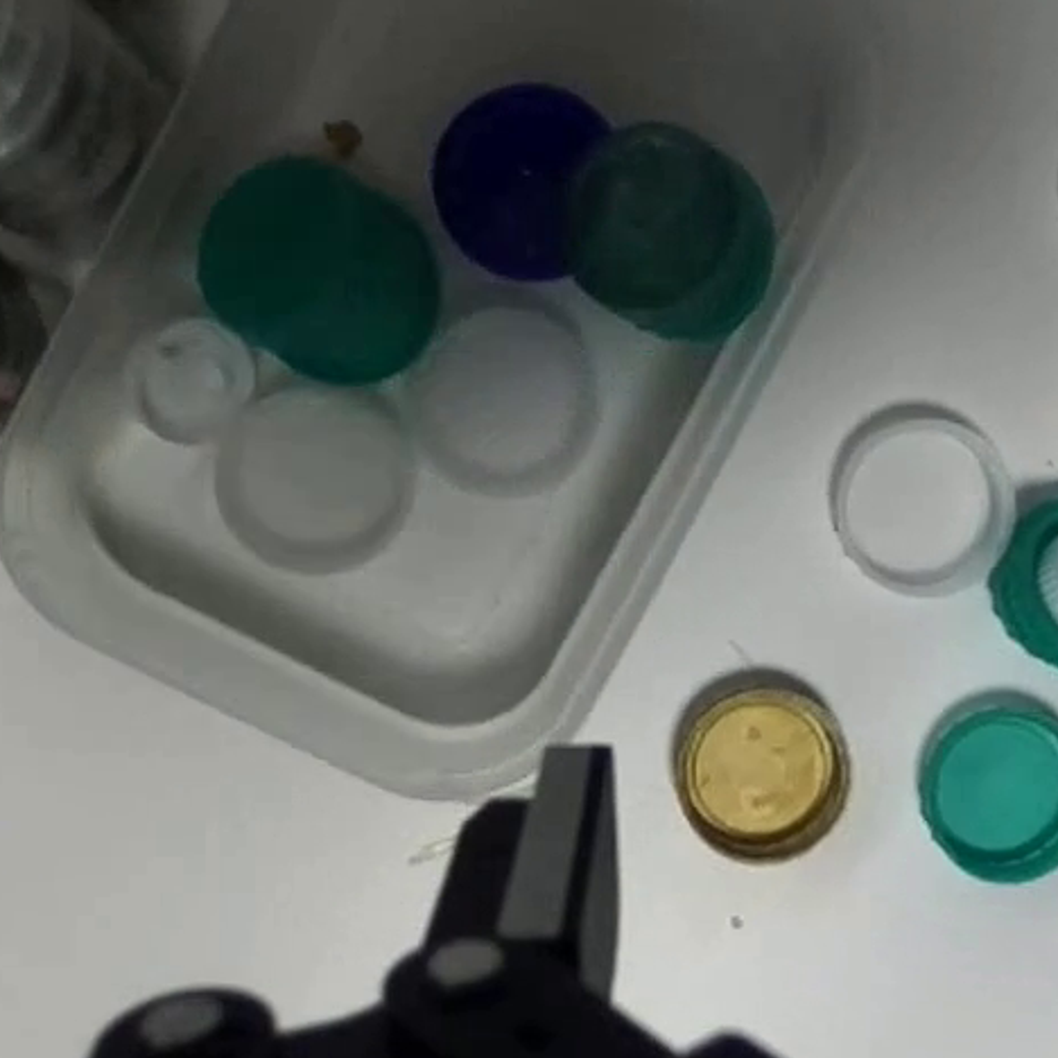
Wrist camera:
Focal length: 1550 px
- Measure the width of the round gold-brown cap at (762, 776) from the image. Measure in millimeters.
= 39
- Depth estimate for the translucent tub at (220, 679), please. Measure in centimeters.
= 33.3
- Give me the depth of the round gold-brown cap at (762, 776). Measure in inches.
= 13.9
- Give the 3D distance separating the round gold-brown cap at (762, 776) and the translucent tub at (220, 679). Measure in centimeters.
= 12.1
